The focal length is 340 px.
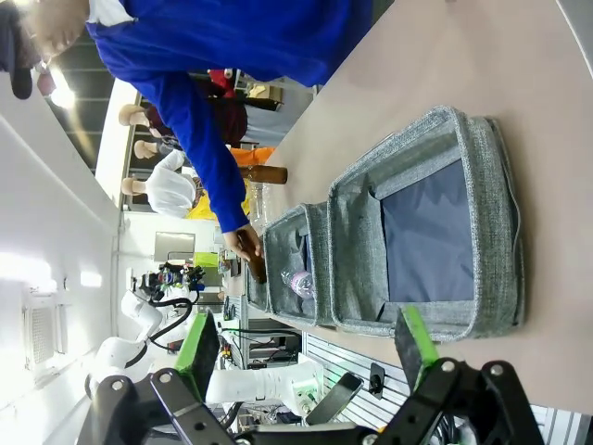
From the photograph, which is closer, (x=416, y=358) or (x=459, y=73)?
(x=416, y=358)

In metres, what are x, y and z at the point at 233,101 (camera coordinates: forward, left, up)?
(2.082, 0.425, 0.842)

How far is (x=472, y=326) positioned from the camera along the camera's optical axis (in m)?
0.239

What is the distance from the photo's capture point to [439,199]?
38.8cm

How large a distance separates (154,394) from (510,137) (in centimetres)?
36.6

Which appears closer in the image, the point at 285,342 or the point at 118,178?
the point at 285,342

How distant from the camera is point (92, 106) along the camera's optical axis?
186.67 inches

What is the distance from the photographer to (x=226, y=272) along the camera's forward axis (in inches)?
118.04

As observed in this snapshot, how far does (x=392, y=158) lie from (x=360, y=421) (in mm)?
712

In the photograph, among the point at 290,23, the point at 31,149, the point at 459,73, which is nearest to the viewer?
the point at 459,73

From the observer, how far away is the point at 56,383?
8.092 ft

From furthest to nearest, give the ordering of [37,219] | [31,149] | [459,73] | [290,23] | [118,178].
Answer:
1. [118,178]
2. [37,219]
3. [31,149]
4. [290,23]
5. [459,73]

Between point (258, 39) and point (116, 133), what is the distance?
216.86 inches

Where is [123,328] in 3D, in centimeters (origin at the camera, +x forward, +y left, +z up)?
(521.8, 307.3, -175.9)

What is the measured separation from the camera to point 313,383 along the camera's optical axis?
1.022 metres

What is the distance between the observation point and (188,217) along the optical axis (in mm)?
2788

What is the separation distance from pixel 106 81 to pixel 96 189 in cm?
204.0

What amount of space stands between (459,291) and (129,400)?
0.356 metres

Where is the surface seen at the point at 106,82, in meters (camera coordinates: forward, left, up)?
(4.761, 3.307, 2.526)

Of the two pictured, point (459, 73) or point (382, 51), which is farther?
point (382, 51)

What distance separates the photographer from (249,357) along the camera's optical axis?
2.447 m

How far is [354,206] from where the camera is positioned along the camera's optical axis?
0.531 m

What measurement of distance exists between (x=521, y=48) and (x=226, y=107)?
6.739 feet
